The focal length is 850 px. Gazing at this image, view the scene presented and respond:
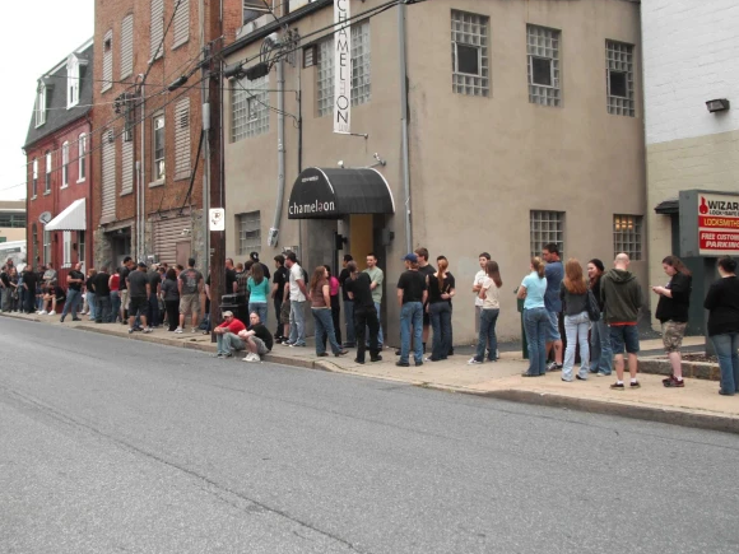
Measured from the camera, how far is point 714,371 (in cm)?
1164

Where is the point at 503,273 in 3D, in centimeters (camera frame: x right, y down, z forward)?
(266, -7, 1703)

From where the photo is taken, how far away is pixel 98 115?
102 ft

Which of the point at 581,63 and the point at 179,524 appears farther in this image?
the point at 581,63

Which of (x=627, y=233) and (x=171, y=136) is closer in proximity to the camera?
(x=627, y=233)

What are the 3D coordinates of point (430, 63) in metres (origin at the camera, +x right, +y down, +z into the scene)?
(1.13, -4.03, 16.18)

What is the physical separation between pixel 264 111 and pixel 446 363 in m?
9.12

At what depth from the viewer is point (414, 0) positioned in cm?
1479

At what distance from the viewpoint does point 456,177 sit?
53.9 feet

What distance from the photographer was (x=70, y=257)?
3468 centimetres

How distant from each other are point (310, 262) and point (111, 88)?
15.7 metres

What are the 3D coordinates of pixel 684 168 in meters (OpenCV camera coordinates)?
(6.48, -2.23, 17.86)

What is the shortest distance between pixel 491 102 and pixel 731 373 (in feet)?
27.5

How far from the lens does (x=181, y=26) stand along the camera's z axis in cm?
2510

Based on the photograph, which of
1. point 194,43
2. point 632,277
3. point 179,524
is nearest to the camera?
point 179,524

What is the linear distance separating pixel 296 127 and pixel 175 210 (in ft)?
25.0

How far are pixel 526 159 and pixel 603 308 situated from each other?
6.22 metres

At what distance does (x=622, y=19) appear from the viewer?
62.4 feet

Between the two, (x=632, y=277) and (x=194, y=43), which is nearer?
(x=632, y=277)

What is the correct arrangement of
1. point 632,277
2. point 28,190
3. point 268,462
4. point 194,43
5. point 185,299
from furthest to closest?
1. point 28,190
2. point 194,43
3. point 185,299
4. point 632,277
5. point 268,462

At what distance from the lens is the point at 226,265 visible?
61.9 feet

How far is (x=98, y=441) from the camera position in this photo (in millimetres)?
7812

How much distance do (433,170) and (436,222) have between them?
0.98 metres
